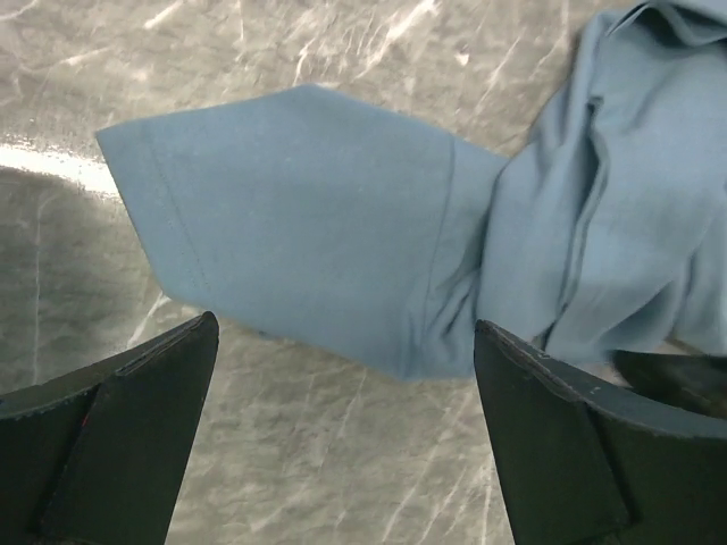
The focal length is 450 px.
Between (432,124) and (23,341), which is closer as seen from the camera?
(23,341)

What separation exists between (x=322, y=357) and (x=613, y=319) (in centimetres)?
20.6

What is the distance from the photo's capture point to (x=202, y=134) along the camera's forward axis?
249 mm

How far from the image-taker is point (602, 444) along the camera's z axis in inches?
2.72

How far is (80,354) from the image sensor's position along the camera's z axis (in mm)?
233

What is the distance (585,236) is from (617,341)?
0.10 m

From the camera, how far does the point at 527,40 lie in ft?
1.04

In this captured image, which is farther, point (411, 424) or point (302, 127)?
point (411, 424)

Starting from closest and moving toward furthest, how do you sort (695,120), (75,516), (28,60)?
(75,516) → (28,60) → (695,120)

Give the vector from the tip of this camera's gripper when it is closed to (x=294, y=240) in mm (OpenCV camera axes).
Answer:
(-35, -39, 119)

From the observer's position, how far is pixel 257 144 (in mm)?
259

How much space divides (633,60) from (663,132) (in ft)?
0.23

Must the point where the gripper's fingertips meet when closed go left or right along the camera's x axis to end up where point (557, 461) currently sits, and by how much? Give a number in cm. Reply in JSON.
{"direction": "right", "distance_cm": 4.4}

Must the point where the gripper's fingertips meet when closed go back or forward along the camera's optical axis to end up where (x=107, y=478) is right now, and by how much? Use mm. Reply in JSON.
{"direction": "back", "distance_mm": 63}

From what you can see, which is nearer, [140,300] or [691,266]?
[140,300]

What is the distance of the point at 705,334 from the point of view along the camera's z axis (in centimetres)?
33.5

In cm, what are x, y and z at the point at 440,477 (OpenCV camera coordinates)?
(5.5, 14.1, 30.9)

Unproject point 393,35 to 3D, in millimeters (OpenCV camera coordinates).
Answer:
(20, -154, 284)

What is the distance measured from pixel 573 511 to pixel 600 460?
1.6 cm

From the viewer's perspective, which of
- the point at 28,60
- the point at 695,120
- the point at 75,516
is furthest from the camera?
the point at 695,120

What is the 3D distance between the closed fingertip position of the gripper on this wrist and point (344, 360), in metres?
0.14

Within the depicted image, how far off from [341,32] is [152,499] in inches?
10.48

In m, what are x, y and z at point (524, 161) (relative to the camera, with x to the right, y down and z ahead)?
(0.109, -0.077, 0.299)

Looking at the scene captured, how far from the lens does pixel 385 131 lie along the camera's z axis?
0.28 meters

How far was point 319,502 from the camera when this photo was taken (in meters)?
0.28

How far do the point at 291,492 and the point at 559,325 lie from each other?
21.0 centimetres

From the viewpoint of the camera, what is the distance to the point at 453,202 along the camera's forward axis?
30.3cm
